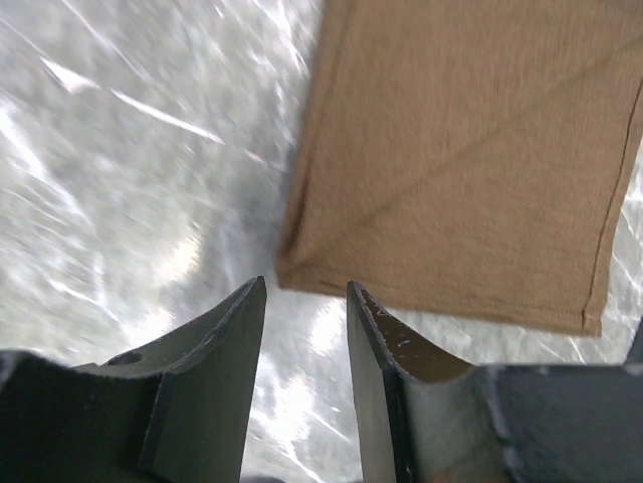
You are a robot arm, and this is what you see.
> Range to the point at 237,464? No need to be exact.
The depth of the point at 237,464 is 4 in.
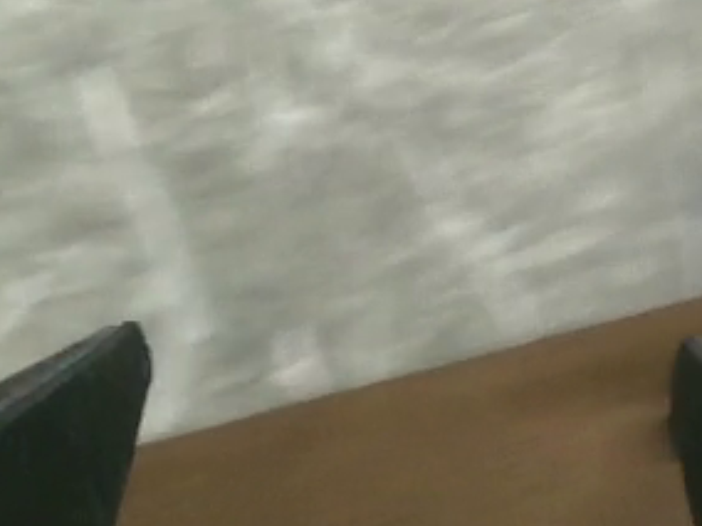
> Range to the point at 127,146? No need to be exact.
The depth of the point at 127,146 is 13 in.
